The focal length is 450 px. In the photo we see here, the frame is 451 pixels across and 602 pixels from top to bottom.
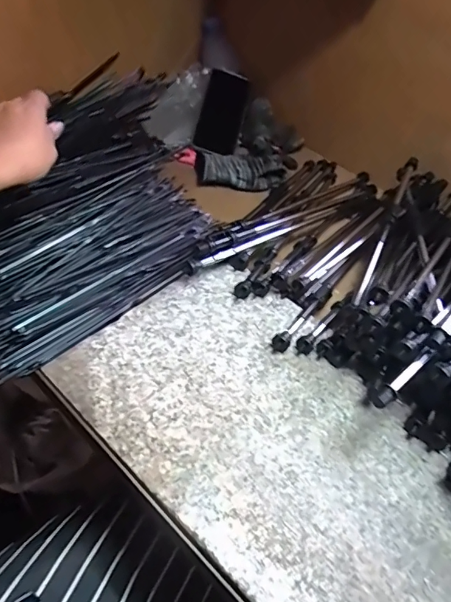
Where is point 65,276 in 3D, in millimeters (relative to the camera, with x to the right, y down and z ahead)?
(-173, -26, 481)

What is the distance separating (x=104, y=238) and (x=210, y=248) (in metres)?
0.12

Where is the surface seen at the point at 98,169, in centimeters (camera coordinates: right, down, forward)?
(-16.1, -16.7, 56.7)

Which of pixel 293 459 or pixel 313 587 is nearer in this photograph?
pixel 313 587

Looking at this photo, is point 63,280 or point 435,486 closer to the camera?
point 435,486

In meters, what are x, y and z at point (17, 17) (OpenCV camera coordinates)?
(-0.277, -0.376, 0.594)

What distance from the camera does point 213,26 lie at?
2.454 feet

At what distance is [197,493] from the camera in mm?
370

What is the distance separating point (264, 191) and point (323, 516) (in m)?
0.48

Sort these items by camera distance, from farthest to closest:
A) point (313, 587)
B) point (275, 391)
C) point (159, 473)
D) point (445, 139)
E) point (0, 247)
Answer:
1. point (445, 139)
2. point (0, 247)
3. point (275, 391)
4. point (159, 473)
5. point (313, 587)

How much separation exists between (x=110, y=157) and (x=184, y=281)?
206 millimetres

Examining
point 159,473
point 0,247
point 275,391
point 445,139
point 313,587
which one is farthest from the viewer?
point 445,139

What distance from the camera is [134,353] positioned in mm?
454

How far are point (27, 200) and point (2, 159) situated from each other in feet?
0.36

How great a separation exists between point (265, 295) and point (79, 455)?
53.7 cm

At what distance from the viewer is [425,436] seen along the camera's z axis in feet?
1.36

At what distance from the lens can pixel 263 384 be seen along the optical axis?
1.465 feet

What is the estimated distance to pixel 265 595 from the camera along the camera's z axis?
0.33m

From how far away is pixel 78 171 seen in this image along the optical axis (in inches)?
21.86

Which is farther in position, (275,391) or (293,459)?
(275,391)

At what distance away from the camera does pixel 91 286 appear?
0.48 m

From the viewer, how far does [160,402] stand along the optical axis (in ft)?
1.38

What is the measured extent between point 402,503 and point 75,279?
0.38 m
